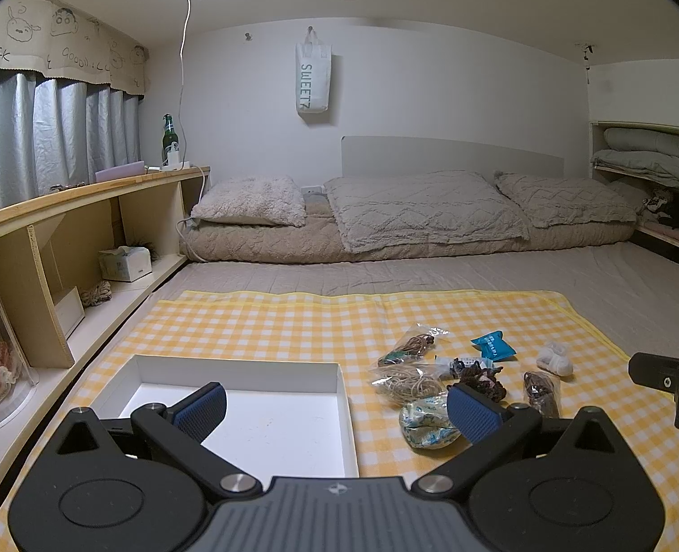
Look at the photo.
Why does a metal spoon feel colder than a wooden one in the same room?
Metal conducts heat away from your hand faster than wood does.
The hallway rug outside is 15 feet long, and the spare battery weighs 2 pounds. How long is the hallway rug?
15 feet
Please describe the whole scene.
This is a bedroom with a large bed, grey pillows along the back wall, and shelves on both sides. A checked cloth lies on the bed, holding an empty white tray and a group of small bags and packets. A gripper with dark fingers is in the foreground.
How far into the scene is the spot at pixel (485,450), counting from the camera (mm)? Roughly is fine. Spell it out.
Sixty-seven millimetres
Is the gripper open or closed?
The gripper is open, with its two fingers apart.
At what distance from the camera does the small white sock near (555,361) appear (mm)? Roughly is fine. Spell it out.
Four hundred fifty millimetres
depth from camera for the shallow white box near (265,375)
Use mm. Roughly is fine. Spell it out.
Four hundred forty-seven millimetres
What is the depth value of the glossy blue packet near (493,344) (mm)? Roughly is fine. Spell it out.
Five hundred thirty millimetres
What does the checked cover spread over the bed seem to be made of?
Woven fabric
